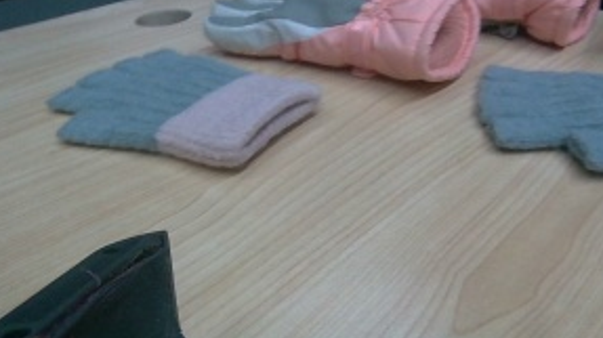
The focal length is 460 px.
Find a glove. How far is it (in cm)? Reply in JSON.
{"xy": [398, 30], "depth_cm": 26.4}
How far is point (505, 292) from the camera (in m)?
0.163
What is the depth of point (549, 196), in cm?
20.3
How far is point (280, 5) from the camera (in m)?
0.314
